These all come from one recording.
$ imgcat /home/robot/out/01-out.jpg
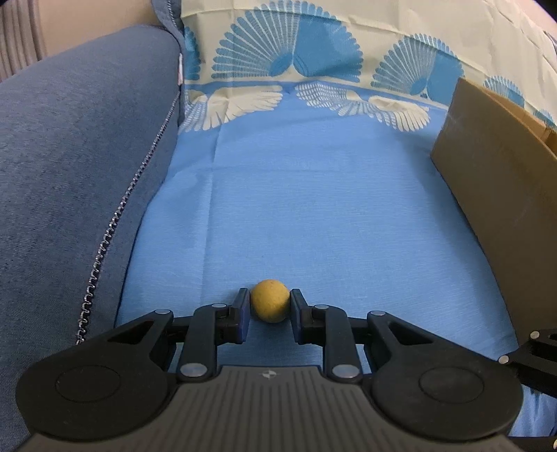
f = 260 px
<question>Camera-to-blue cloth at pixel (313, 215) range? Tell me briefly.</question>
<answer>Somewhere near 0.232 meters.</answer>
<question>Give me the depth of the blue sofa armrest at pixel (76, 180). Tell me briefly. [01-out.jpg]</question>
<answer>Somewhere near 0.124 meters.</answer>
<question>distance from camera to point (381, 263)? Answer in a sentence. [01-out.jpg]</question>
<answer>It's about 0.201 meters away.</answer>
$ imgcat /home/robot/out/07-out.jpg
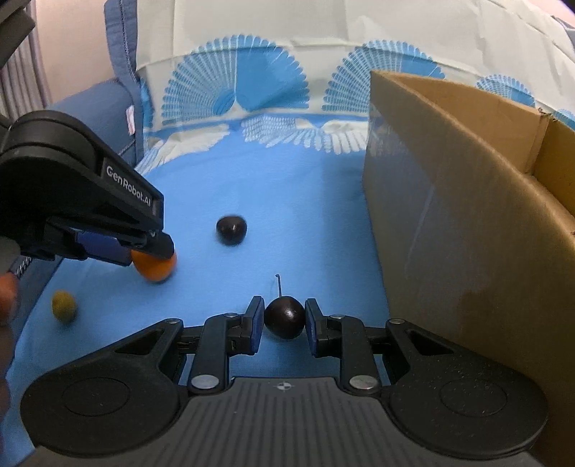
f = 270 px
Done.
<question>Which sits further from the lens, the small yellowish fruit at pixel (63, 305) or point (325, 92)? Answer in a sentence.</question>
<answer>Point (325, 92) lies farther out.</answer>
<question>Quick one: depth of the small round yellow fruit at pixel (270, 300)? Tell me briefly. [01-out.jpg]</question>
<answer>Roughly 0.141 meters.</answer>
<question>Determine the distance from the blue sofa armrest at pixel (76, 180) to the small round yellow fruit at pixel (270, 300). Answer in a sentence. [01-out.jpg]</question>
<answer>They're about 0.140 meters apart.</answer>
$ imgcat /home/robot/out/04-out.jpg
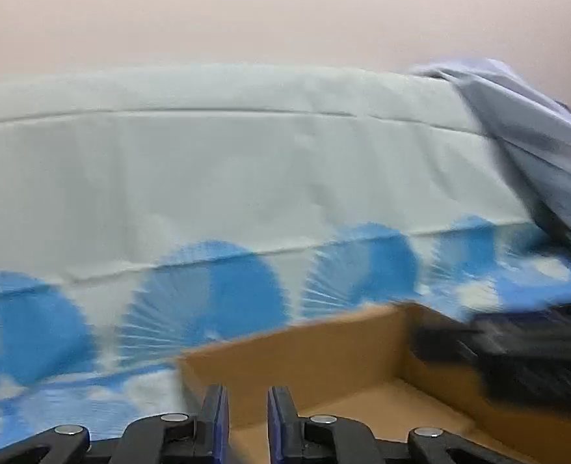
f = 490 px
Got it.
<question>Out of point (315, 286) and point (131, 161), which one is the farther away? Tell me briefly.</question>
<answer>point (315, 286)</answer>
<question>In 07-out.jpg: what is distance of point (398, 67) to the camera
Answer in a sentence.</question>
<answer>That's 0.393 meters.</answer>
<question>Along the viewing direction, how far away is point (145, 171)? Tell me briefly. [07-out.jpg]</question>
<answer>Estimated at 0.384 meters.</answer>
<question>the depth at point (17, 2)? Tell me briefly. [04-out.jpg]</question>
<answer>Somewhere near 0.652 meters.</answer>
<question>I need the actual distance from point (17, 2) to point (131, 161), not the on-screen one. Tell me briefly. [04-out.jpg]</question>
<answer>About 0.373 meters, straight-line.</answer>
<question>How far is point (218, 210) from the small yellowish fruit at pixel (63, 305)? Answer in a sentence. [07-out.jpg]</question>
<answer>My estimate is 0.184 meters.</answer>
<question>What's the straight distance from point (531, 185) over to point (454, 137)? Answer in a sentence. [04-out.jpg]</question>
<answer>The distance is about 0.310 meters.</answer>
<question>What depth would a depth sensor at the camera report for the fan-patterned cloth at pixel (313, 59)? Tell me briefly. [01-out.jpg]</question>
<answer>Depth: 0.391 meters.</answer>
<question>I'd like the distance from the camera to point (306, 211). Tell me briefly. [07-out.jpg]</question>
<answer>Somewhere near 0.268 meters.</answer>
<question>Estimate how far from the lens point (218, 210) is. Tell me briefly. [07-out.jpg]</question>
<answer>Approximately 0.275 meters.</answer>
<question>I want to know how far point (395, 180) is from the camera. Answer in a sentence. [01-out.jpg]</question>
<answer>It's 0.273 meters away.</answer>
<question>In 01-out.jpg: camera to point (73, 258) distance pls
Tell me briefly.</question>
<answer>Around 0.120 meters.</answer>
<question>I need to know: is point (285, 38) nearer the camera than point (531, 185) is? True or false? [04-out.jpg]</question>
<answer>True.</answer>
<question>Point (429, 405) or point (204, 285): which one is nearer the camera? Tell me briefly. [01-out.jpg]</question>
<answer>Closer: point (429, 405)</answer>
